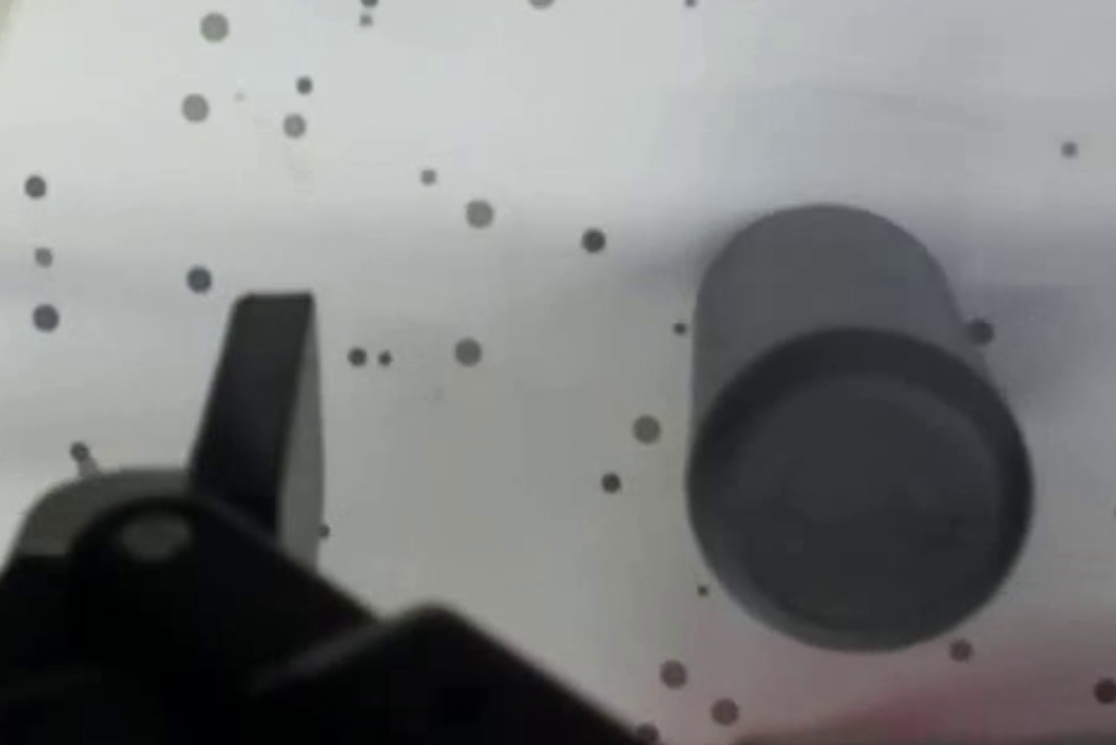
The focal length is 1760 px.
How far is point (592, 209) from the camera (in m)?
0.194
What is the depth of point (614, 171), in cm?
19.3
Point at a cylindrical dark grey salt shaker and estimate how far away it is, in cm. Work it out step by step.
Pixel: (860, 489)
Edge pixels: (693, 427), (1019, 427)
Span in pixels = 1019 - 693 = 326 px
Physical span ~ 2.5 cm
Depth = focal length * physical span / span in pixels = 1760 * 2.5 / 326 = 13.5 cm
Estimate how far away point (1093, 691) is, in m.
0.194
